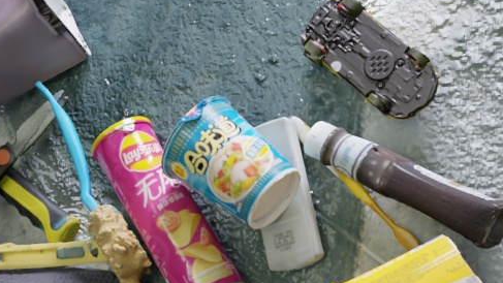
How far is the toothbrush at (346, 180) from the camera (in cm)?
91.7
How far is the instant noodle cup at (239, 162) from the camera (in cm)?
91.2
